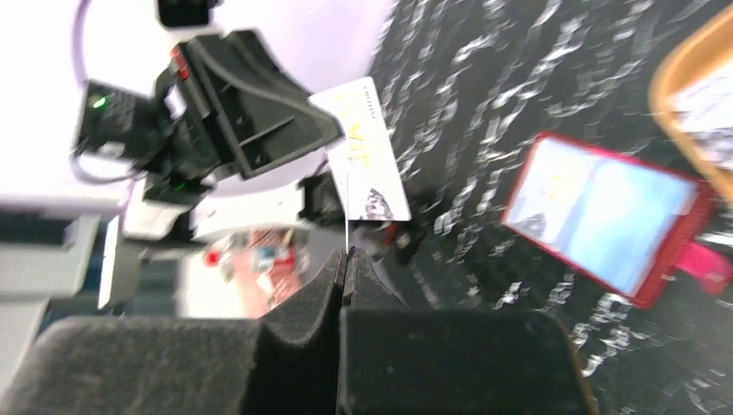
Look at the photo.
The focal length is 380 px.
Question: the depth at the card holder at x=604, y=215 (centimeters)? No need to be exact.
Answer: Approximately 31 centimeters.

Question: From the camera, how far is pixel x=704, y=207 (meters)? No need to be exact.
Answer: Around 0.26 meters.

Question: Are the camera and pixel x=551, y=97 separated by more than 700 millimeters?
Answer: no

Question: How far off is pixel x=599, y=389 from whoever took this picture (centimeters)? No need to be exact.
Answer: Its depth is about 31 centimeters.

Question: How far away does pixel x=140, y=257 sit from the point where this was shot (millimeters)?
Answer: Depth: 1035 millimeters.

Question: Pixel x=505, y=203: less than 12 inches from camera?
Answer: no

